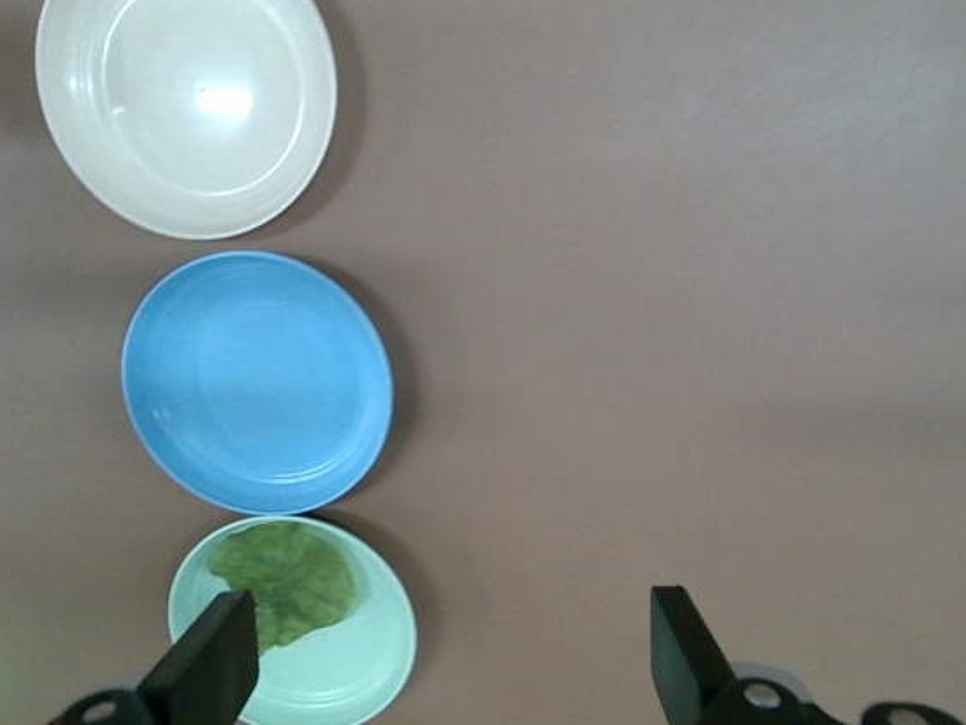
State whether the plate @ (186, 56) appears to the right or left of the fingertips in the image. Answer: left
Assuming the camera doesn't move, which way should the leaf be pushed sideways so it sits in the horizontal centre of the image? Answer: right
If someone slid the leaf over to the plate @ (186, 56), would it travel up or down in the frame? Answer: up
